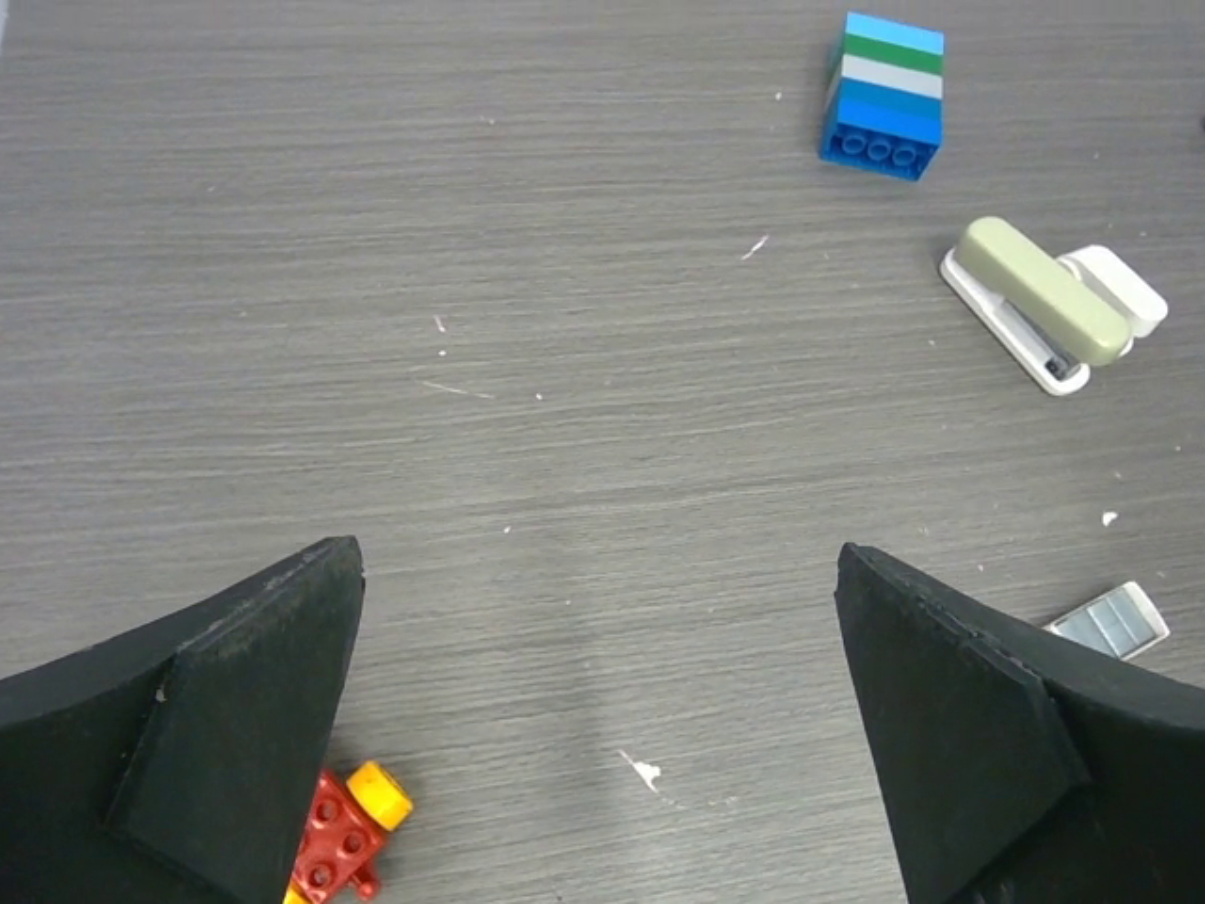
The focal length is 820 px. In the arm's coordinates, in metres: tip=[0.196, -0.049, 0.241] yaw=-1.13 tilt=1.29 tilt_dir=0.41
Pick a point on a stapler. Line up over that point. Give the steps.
Stapler: at (1068, 306)
Going straight down, the gripper lands at: (549, 707)
Gap right in the image ≈ 0.263 m
Gap up in the image ≈ 0.199 m
Image right, in the arm's axes = (cos(yaw), sin(yaw)) = (cos(-1.13), sin(-1.13)) = (0.427, -0.904)
Image up, in the arm's axes = (-sin(yaw), cos(yaw)) = (0.904, 0.427)
Move = gap right · image right + gap up · image up = 0.263 · (0.427, -0.904) + 0.199 · (0.904, 0.427) = (0.292, -0.153) m
New position = tip + move = (0.196, -0.049) + (0.292, -0.153) = (0.488, -0.202) m
Length of the move = √(0.292² + (-0.153)²) = 0.330 m
Lined up already (within 0.02 m)? 0.330 ≥ 0.02, so no
